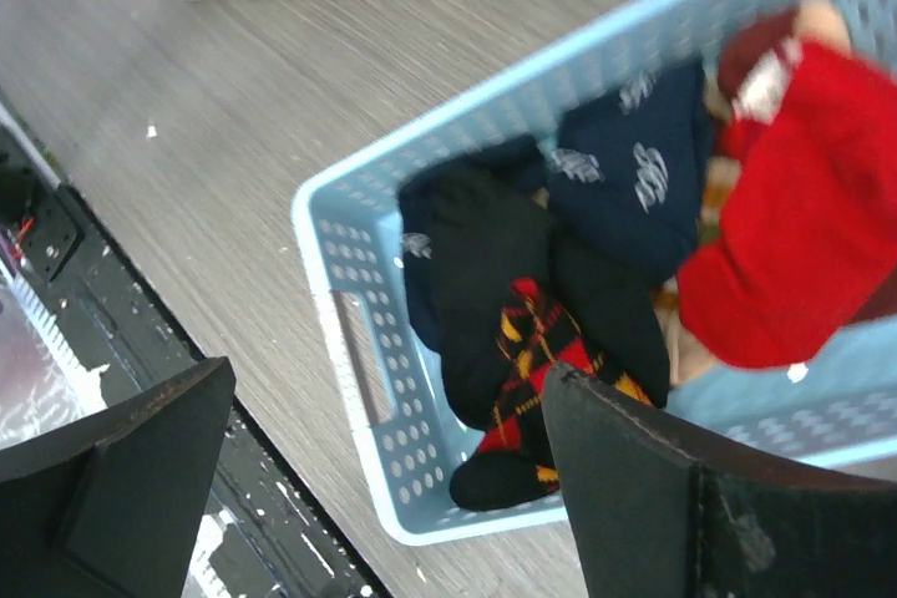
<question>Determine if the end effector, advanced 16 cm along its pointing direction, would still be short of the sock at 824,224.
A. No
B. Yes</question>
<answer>A. No</answer>
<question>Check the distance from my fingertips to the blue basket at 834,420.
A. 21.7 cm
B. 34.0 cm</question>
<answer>A. 21.7 cm</answer>
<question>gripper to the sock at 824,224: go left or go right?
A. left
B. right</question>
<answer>B. right</answer>
